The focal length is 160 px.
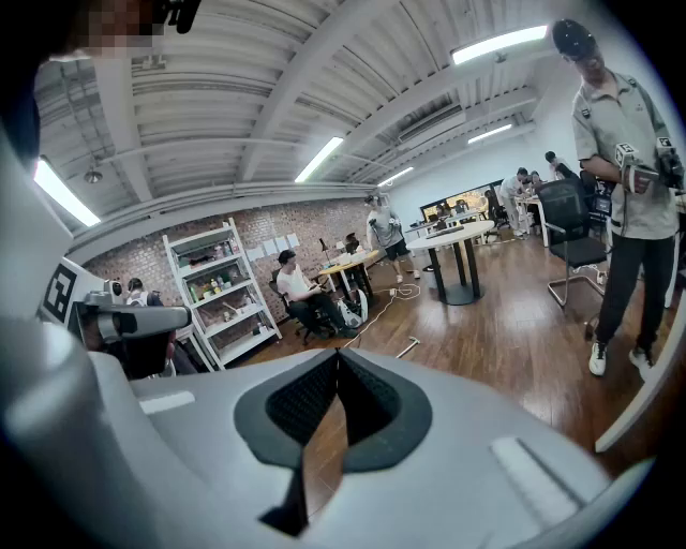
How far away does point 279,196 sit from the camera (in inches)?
118.91

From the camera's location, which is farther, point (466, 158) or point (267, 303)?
point (466, 158)

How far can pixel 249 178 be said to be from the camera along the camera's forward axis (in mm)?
2157

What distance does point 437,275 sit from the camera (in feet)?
5.30

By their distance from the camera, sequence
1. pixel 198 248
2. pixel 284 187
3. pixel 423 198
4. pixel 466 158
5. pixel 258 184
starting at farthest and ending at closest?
pixel 423 198 → pixel 466 158 → pixel 284 187 → pixel 258 184 → pixel 198 248

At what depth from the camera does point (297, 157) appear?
8.264ft

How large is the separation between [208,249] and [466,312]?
11.122 feet

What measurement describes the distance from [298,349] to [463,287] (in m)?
2.13

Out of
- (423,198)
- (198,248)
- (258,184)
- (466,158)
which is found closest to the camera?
(198,248)

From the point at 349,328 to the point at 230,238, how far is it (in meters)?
2.20

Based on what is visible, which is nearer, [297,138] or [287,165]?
[297,138]

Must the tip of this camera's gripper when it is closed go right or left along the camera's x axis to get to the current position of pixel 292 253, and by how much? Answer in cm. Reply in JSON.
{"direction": "left", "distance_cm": 55.5}

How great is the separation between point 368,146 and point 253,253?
3.15 m

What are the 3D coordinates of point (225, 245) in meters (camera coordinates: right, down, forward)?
(-1.537, -0.293, 1.872)

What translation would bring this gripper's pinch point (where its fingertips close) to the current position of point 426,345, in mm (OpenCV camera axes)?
(700, 589, 1038)

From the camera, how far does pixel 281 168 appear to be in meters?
2.67

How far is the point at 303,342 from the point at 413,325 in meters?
1.26

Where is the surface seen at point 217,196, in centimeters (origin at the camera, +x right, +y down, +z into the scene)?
(-188.3, -106.8, 197.9)

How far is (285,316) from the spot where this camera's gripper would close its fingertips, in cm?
300.7

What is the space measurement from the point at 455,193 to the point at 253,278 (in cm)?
540.0

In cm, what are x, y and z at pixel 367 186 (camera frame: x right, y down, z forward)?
(78.5, -242.7, 449.5)

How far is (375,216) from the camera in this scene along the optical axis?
99.72 inches

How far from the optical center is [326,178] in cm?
381.5

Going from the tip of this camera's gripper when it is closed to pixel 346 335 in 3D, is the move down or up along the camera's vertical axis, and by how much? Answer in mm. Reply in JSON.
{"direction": "down", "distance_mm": 700}

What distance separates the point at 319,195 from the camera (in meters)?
3.76

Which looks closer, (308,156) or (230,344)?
(230,344)

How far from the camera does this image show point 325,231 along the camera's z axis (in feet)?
12.34
